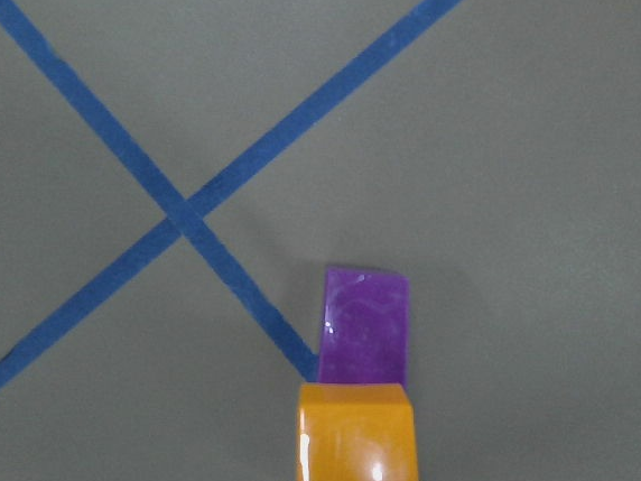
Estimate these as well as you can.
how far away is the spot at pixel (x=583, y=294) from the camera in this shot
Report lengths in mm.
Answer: about 212 mm
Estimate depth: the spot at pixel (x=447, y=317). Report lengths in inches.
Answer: about 8.3 in
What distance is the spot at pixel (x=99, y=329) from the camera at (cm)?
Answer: about 21.1 cm
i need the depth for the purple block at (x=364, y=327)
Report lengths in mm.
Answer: about 188 mm
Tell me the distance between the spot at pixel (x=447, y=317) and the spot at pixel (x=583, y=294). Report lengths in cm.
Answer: about 5.6 cm
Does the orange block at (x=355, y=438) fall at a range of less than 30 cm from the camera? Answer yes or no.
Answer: yes
